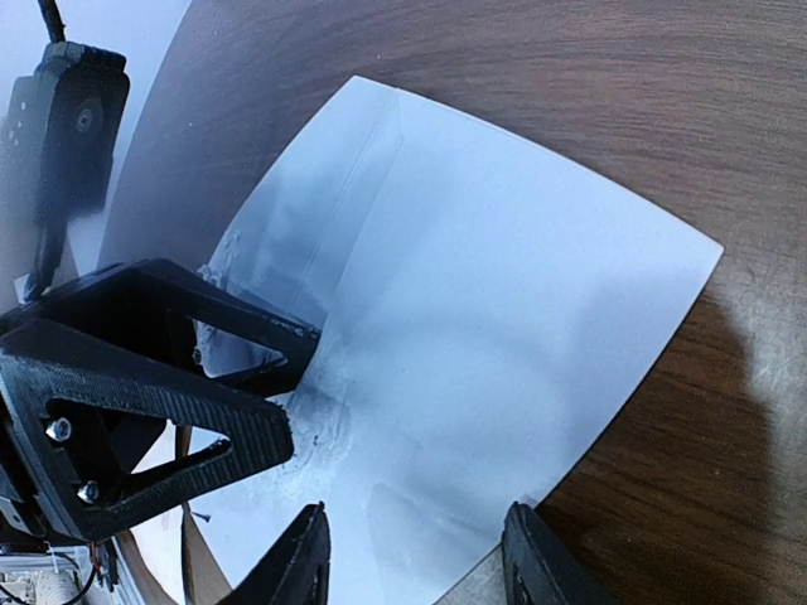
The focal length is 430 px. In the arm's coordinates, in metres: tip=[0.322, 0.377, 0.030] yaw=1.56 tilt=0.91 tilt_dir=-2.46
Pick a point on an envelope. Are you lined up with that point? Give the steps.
Envelope: at (494, 293)
Going straight down, the gripper lands at: (451, 516)
Offset right in the picture ~ 0.015 m
Offset up in the picture ~ 0.058 m
Picture right, in the arm's axes = (cos(yaw), sin(yaw)) = (cos(1.56), sin(1.56)) = (0.011, 1.000)
Picture up, in the arm's axes = (-sin(yaw), cos(yaw)) = (-1.000, 0.011)
Move = offset right * picture right + offset up * picture up = 0.015 * (0.011, 1.000) + 0.058 * (-1.000, 0.011) = (-0.058, 0.016) m
Goal = tip + move = (0.322, 0.377) + (-0.058, 0.016) = (0.264, 0.393) m
Length of the move = sqrt((-0.058)**2 + 0.016**2) = 0.060 m
Lined up (within 0.02 m)? 0.060 >= 0.02, so no
